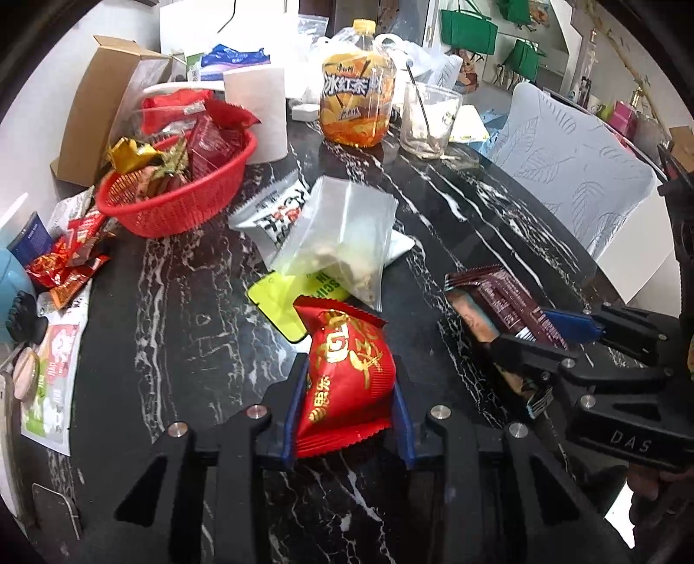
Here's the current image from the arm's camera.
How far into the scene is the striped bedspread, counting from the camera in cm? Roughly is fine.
Not visible
The spot at pixel [501, 208] — depth in cm? Roughly is fine.
Approx. 29cm
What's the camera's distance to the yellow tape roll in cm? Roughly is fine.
Not visible
the spot at pixel [368, 424] further from lens than the yellow-green packet
(yes/no)
No
I'd like the distance from the camera to the red basket. (Unit: cm) Roughly is fine.
Approx. 16cm
the depth at the tea bottle in cm? Roughly is fine.
Approx. 29cm
